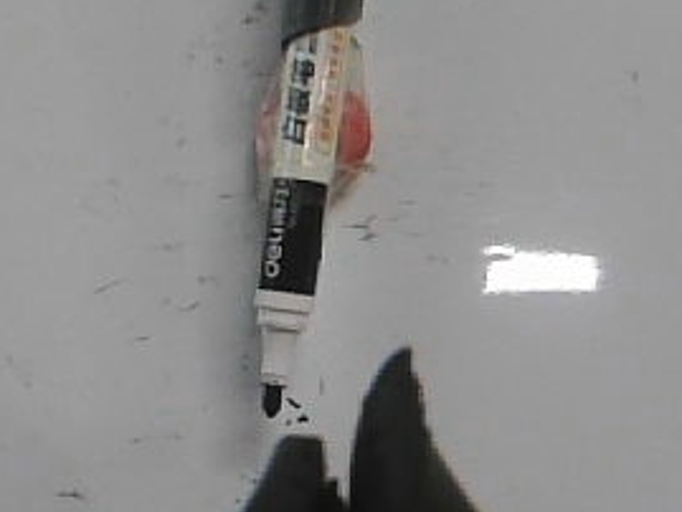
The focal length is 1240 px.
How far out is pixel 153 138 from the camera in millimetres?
334

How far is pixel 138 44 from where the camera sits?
13.24 inches

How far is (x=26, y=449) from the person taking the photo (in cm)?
32.9

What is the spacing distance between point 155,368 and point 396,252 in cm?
7.1

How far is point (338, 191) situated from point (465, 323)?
4.8cm

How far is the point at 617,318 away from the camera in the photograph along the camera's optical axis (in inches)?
12.77

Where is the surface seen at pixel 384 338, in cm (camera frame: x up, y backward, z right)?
(-2.2, -32.6, 1.1)

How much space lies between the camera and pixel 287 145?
305mm

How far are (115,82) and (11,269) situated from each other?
0.06m

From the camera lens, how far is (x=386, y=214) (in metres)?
0.33

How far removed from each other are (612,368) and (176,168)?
12.7 cm

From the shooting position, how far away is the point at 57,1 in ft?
1.11

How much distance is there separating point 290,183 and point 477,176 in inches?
2.17

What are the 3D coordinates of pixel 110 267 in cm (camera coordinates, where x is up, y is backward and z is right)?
(-0.3, -33.2, -6.1)

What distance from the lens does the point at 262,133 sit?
32.1cm

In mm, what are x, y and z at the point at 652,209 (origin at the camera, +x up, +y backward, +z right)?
(12, -327, 82)

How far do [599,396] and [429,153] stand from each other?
7.8 centimetres

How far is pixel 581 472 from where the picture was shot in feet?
1.05
